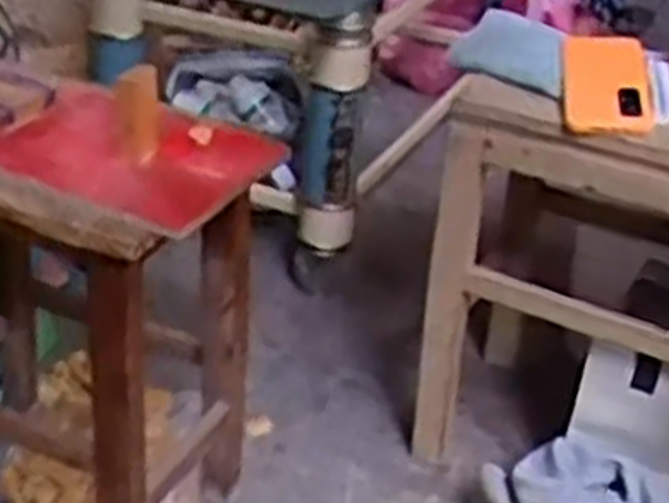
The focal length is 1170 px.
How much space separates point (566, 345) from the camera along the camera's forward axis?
1.287 metres

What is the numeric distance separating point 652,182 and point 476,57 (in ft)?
0.702

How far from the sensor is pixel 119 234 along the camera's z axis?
0.896 meters

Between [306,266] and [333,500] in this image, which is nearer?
[333,500]

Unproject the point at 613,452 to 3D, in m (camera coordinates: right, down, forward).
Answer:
(0.285, 0.204, 1.223)

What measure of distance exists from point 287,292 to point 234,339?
0.420 metres

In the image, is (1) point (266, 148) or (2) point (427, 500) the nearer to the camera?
(1) point (266, 148)

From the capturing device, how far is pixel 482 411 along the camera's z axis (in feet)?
4.537

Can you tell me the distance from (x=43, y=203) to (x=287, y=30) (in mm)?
619

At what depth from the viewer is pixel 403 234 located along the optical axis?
1.796m

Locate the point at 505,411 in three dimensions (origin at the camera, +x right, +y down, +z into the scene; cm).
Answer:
(20.0, 18.7, 139.9)

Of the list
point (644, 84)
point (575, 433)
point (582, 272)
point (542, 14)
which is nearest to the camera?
point (644, 84)

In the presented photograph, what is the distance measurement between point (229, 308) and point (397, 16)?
1057 mm

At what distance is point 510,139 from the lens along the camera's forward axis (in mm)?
1098

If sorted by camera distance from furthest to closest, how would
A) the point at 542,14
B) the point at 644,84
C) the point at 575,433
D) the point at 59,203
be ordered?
1. the point at 542,14
2. the point at 575,433
3. the point at 644,84
4. the point at 59,203

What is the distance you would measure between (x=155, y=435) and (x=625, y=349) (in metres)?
0.549

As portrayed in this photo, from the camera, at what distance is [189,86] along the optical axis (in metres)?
1.656

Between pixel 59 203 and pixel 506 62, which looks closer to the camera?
pixel 59 203

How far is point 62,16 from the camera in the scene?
66.76 inches

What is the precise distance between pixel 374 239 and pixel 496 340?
0.385 m

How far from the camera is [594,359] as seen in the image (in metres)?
1.186

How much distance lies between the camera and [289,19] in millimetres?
1444

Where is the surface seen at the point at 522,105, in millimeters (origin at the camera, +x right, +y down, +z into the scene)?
(174, -135, 1088)
